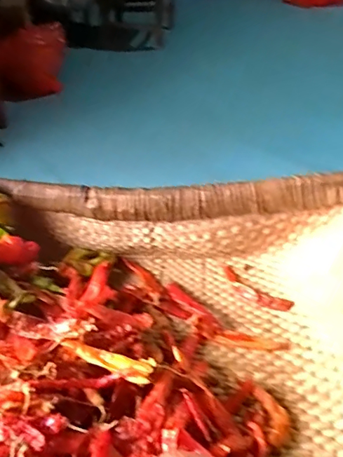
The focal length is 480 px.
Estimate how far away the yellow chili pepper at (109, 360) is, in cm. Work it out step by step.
Endpoints: (60, 343), (157, 366)
Real size ~ 9.7 cm
Size in pixels = sqrt((157 - 60)**2 + (366 - 343)**2) = 100 px
Depth = focal length * real size / size in pixels = 480 * 9.7 / 100 = 46.6 cm
